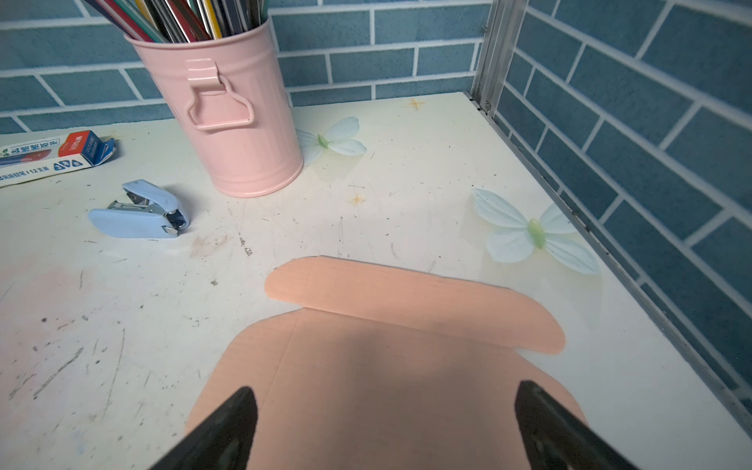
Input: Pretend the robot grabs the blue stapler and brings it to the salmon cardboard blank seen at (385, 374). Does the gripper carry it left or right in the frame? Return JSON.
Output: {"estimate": "right"}
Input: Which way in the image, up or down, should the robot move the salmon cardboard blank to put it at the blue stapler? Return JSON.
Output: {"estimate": "up"}
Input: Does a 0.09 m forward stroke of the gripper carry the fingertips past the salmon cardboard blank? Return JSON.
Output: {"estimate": true}
